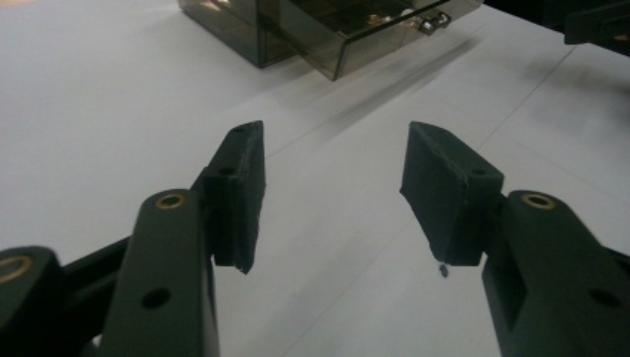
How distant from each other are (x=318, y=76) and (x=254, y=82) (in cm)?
5.5

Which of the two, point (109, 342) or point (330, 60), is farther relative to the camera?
point (330, 60)

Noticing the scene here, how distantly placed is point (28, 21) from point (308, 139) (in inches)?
11.04

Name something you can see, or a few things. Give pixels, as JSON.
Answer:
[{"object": "drawer", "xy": [349, 36]}]

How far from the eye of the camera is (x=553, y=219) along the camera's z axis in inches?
2.73

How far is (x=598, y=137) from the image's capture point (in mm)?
265

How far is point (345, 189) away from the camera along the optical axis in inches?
7.90

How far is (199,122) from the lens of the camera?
22.5 cm

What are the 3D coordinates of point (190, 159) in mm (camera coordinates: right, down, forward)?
(-78, -12, 203)

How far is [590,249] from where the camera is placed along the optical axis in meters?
0.06

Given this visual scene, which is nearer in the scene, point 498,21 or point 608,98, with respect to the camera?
point 608,98

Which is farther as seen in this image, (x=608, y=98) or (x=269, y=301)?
(x=608, y=98)

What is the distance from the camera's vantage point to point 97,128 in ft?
0.69

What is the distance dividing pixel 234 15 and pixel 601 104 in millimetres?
340

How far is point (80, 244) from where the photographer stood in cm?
16.1

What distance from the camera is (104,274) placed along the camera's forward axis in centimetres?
7.1

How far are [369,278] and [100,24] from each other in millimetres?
325

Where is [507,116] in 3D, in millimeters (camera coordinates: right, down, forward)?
(161, -52, 269)
